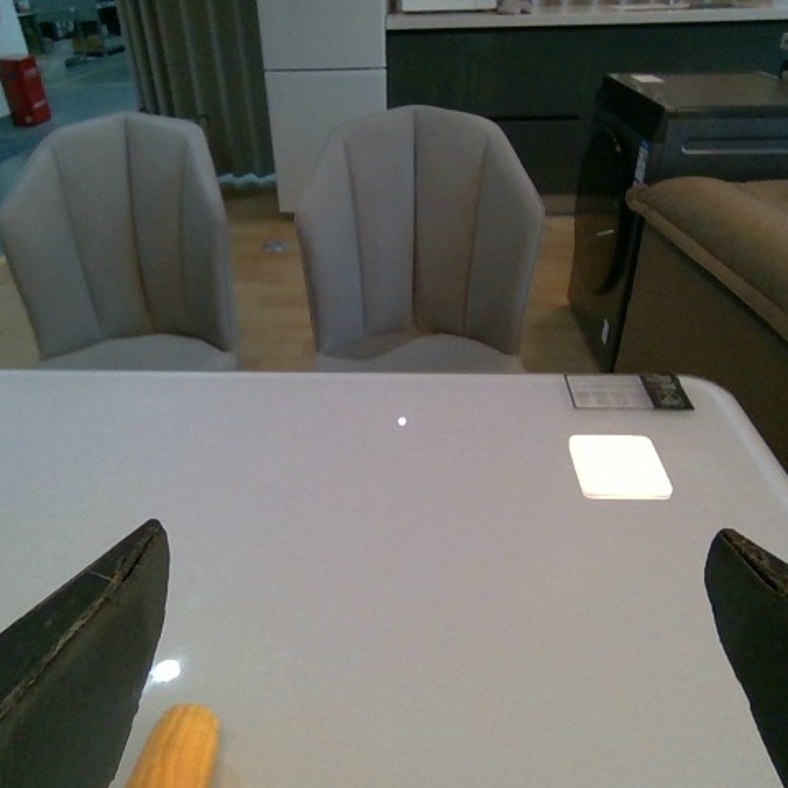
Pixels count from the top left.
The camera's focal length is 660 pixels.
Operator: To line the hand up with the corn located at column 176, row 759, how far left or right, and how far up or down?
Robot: Left 12.7 centimetres / down 29.4 centimetres
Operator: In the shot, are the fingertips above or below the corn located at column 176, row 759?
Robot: Above
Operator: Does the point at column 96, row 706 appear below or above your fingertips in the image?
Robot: Below
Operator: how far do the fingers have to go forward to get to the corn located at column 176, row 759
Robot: 14.3 centimetres
